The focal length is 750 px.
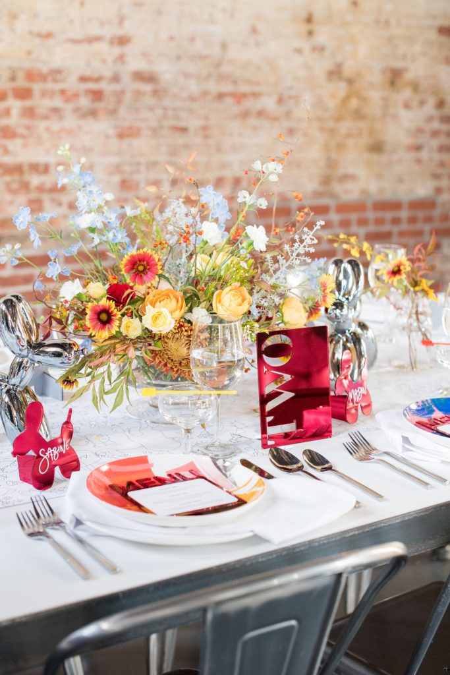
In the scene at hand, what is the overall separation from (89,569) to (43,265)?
2421 mm

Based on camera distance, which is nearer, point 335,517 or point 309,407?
point 335,517

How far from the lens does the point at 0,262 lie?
1446mm

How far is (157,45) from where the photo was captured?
3.25m

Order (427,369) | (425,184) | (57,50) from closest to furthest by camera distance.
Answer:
1. (427,369)
2. (57,50)
3. (425,184)

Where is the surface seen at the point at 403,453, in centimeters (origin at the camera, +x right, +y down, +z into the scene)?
(32, 21, 135)

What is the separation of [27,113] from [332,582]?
8.63 ft

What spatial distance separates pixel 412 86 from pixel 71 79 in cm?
192

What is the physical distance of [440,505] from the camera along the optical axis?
114 cm

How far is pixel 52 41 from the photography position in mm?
3018

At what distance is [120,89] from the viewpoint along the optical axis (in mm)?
3205

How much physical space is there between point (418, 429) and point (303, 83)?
8.82 feet

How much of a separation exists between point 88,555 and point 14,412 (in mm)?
461

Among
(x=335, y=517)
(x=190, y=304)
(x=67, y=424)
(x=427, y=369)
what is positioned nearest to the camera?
(x=335, y=517)

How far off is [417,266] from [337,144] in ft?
6.56

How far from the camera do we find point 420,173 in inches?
165

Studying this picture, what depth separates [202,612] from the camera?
818 millimetres

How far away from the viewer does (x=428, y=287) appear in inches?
76.6

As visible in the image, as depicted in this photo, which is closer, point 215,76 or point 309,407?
point 309,407

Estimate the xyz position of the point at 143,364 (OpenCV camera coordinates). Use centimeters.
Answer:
(-16, 5, 152)

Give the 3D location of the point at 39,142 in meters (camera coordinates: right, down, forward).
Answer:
(-0.76, -0.80, 3.07)

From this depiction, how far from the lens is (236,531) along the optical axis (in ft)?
3.30

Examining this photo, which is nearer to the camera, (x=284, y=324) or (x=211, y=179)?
(x=284, y=324)
